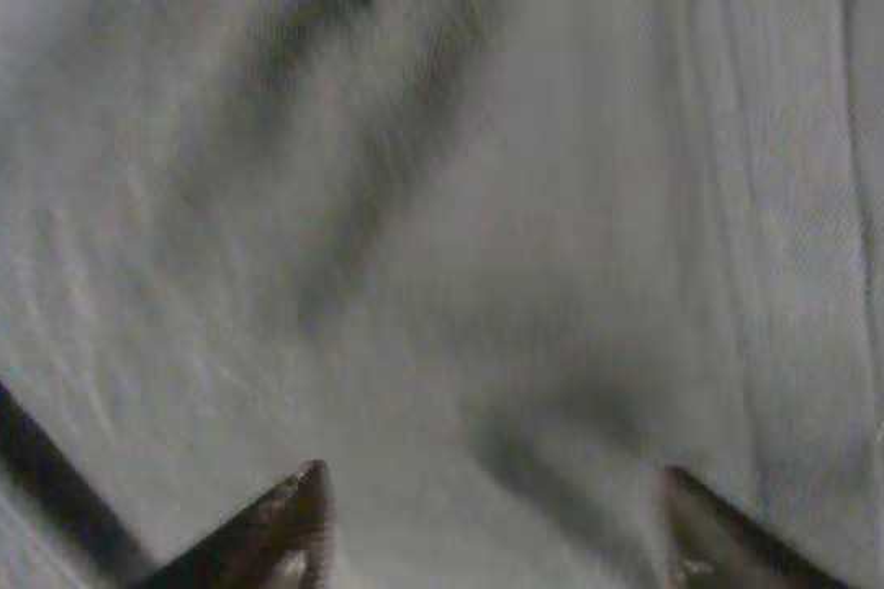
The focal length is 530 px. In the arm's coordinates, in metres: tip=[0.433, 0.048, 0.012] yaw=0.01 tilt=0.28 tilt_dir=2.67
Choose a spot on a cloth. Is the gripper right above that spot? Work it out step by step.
Cloth: pixel (480, 247)
Going straight down, the gripper lands at: (527, 424)
Gap right in the picture ≈ -0.011 m
Gap up in the picture ≈ 0.039 m
Picture right, in the arm's axes = (cos(yaw), sin(yaw)) = (cos(0.01), sin(0.01)) = (1.000, 0.010)
Picture up, in the arm's axes = (-sin(yaw), cos(yaw)) = (-0.010, 1.000)
Move = gap right × picture right + gap up × picture up = -0.011 × (1.000, 0.010) + 0.039 × (-0.010, 1.000) = (-0.011, 0.039) m
Target = tip + move = (0.433, 0.048) + (-0.011, 0.039) = (0.422, 0.087) m
Length of the move = √((-0.011)² + 0.039²) = 0.041 m
Lined up (within 0.02 m)? 0.041 ≥ 0.02, so no
